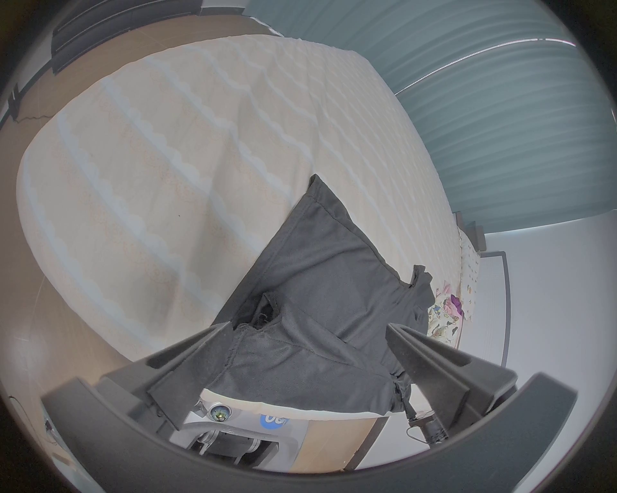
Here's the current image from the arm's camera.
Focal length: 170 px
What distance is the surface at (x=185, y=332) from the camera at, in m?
From the lens, the surface at (x=185, y=332) is about 0.127 metres away.
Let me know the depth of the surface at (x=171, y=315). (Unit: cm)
The distance between the lens and the surface at (x=171, y=315) is 12.3 centimetres.
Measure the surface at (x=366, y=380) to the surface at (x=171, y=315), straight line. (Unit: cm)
The Euclidean distance from the surface at (x=366, y=380) to the surface at (x=171, y=315) measures 33.0 centimetres.
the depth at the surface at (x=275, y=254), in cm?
The estimated depth of the surface at (x=275, y=254) from the camera is 18.9 centimetres.
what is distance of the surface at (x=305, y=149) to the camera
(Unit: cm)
The estimated depth of the surface at (x=305, y=149) from the camera is 23.9 centimetres.
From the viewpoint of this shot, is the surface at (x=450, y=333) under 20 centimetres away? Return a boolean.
False
